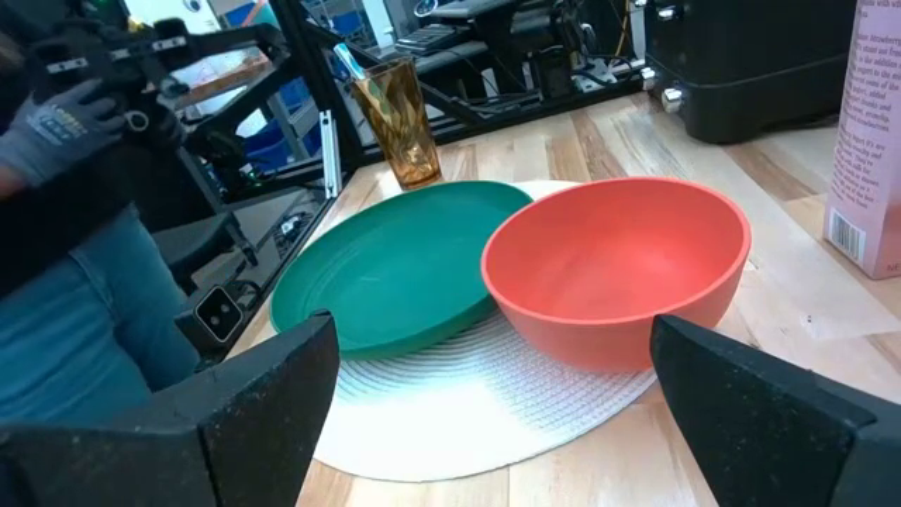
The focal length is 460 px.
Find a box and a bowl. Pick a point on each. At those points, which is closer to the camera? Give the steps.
Box: pixel (862, 231), depth ≈ 27.2 cm
Bowl: pixel (621, 252), depth ≈ 33.2 cm
Comparison: 27.2 < 33.2
Answer: box
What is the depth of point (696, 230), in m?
0.289
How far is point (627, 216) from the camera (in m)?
0.325
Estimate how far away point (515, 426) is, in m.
0.264
